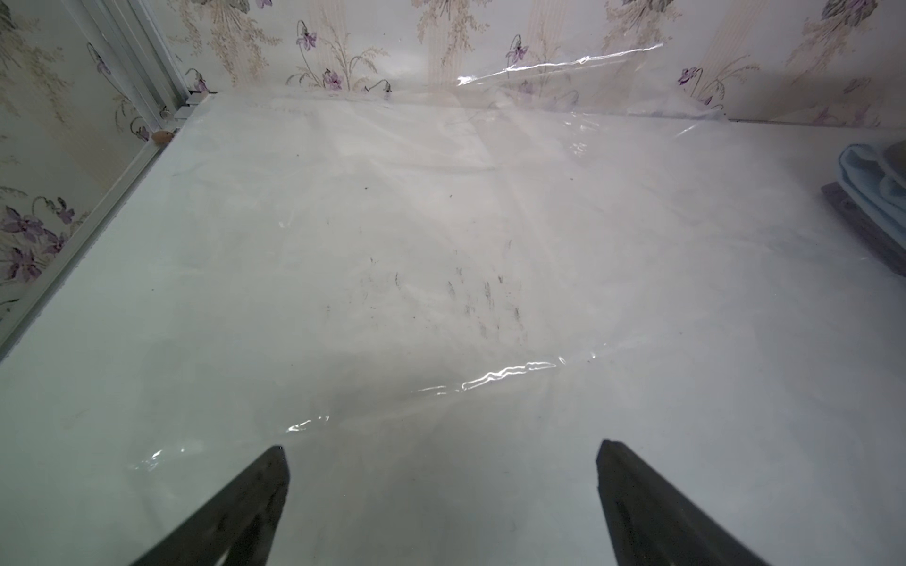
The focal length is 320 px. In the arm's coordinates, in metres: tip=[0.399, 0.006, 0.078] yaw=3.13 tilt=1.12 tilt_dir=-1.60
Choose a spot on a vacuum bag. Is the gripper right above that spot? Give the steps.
Vacuum bag: at (489, 220)
Where the gripper would land: (441, 487)
Error right in the picture ≈ 0.036 m
Error up in the picture ≈ 0.174 m
Picture right, in the arm's axes = (cos(yaw), sin(yaw)) = (cos(3.13), sin(3.13)) = (-1.000, 0.012)
Picture up, in the arm's axes = (-sin(yaw), cos(yaw)) = (-0.012, -1.000)
Move = error right × picture right + error up × picture up = 0.036 × (-1.000, 0.012) + 0.174 × (-0.012, -1.000) = (-0.038, -0.174) m
New position = tip + move = (0.399, 0.006) + (-0.038, -0.174) = (0.361, -0.168) m
Distance to move = √((-0.038)² + (-0.174)²) = 0.178 m
Lined up (within 0.02 m)? 0.178 ≥ 0.02, so no
